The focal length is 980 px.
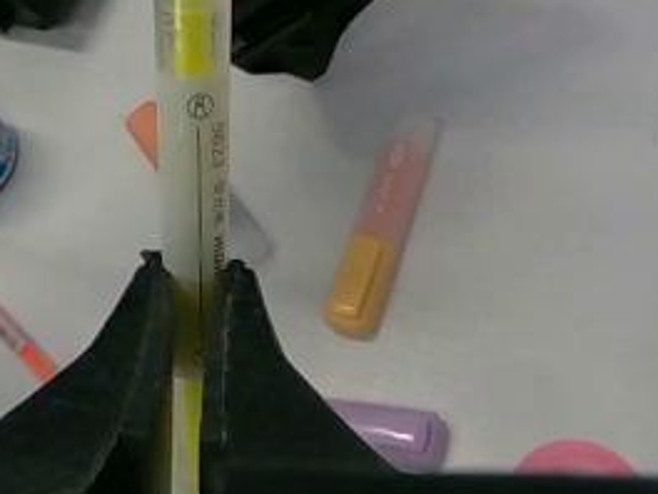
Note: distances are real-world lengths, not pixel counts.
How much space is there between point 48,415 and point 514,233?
401 millimetres

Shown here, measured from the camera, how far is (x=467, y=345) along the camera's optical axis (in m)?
0.457

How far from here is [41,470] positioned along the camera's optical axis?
7.4cm

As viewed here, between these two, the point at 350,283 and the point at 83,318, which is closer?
the point at 350,283

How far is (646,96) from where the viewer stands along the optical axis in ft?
1.594

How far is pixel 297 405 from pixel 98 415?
0.018 metres

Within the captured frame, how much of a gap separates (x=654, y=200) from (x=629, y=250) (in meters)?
0.028

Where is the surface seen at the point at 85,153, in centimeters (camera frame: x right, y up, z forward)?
(-14.1, 5.4, 55.4)

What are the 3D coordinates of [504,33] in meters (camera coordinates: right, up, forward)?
(0.092, 0.113, 0.520)

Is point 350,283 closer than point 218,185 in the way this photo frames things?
No

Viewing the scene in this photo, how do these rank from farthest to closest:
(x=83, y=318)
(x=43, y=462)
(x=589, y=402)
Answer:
1. (x=83, y=318)
2. (x=589, y=402)
3. (x=43, y=462)

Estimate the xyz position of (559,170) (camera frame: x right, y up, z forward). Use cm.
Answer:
(11.0, 3.7, 48.1)

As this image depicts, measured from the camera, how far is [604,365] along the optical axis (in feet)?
1.442

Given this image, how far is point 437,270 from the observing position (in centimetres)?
47.4

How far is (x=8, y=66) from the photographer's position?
59.7 centimetres

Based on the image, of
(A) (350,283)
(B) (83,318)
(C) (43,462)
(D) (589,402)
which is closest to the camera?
(C) (43,462)

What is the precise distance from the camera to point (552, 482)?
0.035 m

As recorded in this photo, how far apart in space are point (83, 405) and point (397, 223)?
394mm

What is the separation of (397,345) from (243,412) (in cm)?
37.7

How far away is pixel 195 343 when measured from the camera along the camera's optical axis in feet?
0.361

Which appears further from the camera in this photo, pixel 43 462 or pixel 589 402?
pixel 589 402

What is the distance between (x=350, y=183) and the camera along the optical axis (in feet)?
1.655

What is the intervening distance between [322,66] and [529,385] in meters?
0.194
